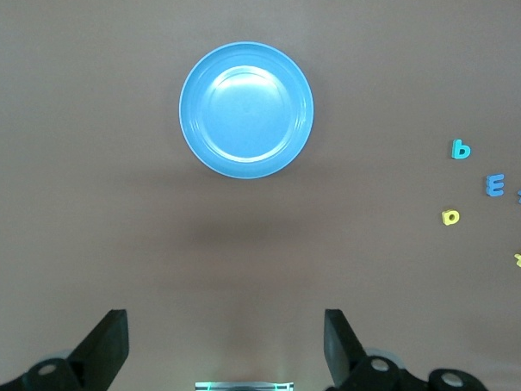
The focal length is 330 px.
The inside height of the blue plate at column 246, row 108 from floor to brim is 0.7 inches.
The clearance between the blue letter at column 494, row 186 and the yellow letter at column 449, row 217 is 2.1 inches.
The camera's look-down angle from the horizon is 74°.
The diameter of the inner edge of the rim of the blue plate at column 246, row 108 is 7.3 inches.
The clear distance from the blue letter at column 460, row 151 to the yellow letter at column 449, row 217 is 3.5 inches.
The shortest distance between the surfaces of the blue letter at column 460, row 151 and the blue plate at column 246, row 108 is 9.1 inches.
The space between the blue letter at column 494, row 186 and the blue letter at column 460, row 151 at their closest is 2.2 inches.
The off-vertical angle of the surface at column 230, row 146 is 88°.
